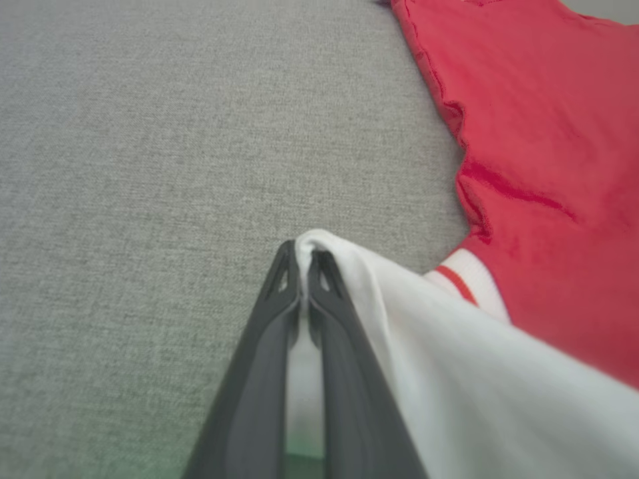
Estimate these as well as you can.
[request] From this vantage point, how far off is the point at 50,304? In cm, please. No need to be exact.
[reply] Somewhere near 10 cm.
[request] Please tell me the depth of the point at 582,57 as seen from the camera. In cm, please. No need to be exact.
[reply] Somewhere near 21 cm.
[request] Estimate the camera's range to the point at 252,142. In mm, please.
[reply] Approximately 140 mm.
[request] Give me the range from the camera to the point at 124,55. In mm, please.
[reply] Close to 173 mm.
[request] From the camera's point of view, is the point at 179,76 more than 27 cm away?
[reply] Nope
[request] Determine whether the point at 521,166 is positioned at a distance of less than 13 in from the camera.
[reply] Yep
